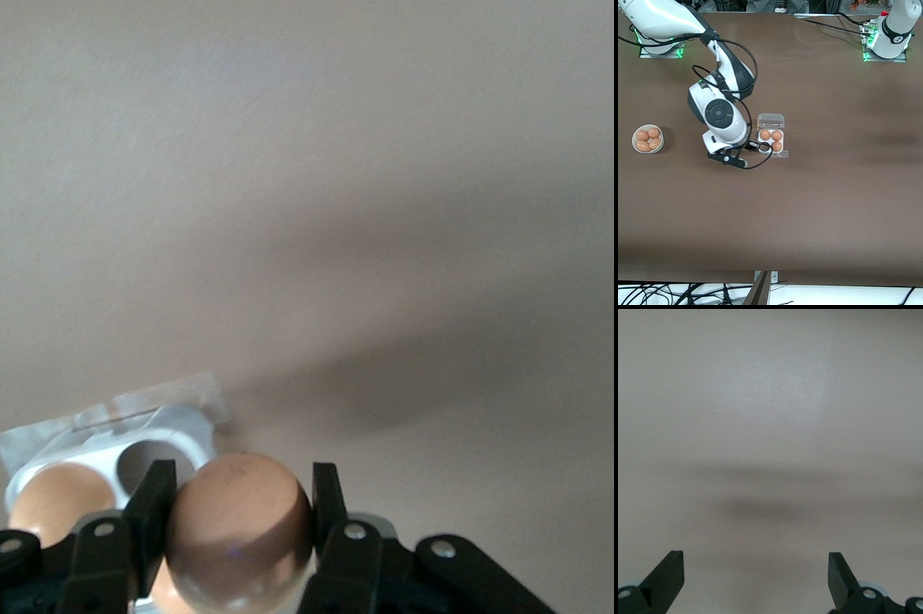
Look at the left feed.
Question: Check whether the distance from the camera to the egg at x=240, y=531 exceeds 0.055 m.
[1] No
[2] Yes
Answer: [2] Yes

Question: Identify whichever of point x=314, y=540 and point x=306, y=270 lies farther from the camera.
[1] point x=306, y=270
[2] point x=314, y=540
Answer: [1] point x=306, y=270

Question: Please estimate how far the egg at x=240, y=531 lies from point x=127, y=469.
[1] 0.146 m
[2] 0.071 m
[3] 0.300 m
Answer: [1] 0.146 m

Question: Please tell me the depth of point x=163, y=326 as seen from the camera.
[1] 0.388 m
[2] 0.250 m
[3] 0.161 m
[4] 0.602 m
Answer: [2] 0.250 m

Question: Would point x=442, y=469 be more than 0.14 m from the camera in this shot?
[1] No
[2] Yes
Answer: [2] Yes

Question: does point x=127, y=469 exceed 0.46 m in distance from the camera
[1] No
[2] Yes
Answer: [1] No

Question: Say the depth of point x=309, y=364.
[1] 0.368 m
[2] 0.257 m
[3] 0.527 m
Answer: [2] 0.257 m

